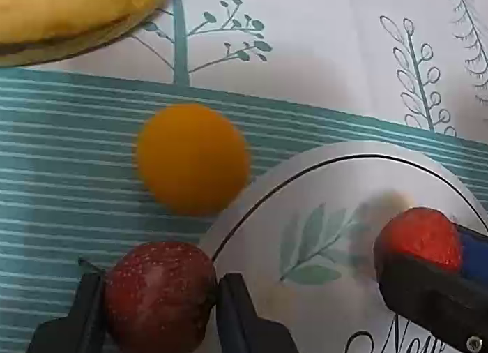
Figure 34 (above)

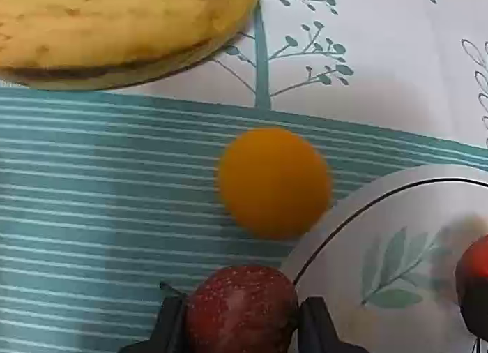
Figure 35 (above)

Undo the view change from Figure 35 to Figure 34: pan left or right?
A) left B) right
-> A
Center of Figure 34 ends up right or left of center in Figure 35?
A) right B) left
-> A
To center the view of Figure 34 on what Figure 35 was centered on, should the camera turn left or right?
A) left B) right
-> A
